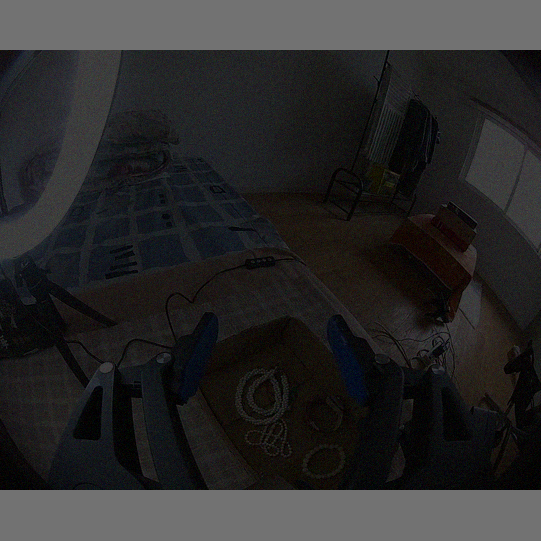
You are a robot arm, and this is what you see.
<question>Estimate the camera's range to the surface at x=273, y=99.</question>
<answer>about 1161 mm</answer>
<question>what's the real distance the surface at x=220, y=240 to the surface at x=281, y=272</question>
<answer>about 183 mm</answer>
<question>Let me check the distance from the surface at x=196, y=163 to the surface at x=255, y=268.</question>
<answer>about 931 mm</answer>
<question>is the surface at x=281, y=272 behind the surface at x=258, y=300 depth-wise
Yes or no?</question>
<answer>yes</answer>
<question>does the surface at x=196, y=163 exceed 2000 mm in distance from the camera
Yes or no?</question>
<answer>no</answer>
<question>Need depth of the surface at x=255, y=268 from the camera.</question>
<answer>about 448 mm</answer>
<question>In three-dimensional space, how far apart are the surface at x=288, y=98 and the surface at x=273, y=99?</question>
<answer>about 131 mm</answer>
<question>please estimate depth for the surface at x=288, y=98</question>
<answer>about 1196 mm</answer>
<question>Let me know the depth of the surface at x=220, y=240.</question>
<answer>about 523 mm</answer>
